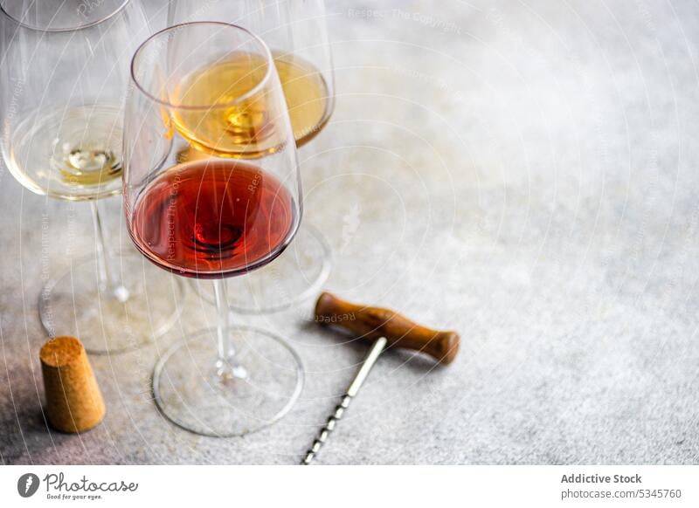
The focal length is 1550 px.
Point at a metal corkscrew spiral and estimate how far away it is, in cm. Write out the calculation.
Location: (345, 400)
Opposite edges: (305, 464), (384, 337)
Size in the image = √((384 - 305)² + (464 - 337)²) = 150 px
True size ≈ 7.6 cm
Depth = focal length · true size / size in the image = 1550 · 7.6 / 150 = 78.5 cm
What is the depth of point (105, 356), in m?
0.807
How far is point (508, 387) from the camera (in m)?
0.790
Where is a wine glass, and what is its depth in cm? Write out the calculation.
Location: (215, 210)
Opposite edges: (197, 25), (232, 434)
Size in the image = √((232 - 197)² + (434 - 25)²) = 410 px
True size ≈ 18.8 cm
Depth = focal length · true size / size in the image = 1550 · 18.8 / 410 = 71.1 cm
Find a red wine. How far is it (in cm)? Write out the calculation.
Location: (212, 219)
Opposite edges: (132, 224), (294, 212)
Size in the image = √((294 - 132)² + (224 - 212)²) = 162 px
True size ≈ 7.4 cm
Depth = focal length · true size / size in the image = 1550 · 7.4 / 162 = 70.8 cm
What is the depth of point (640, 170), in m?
0.906
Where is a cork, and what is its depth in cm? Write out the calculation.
Location: (70, 386)
Opposite edges: (58, 337), (81, 431)
Size in the image = √((81 - 58)² + (431 - 337)²) = 97 px
True size ≈ 4.7 cm
Depth = focal length · true size / size in the image = 1550 · 4.7 / 97 = 75.1 cm
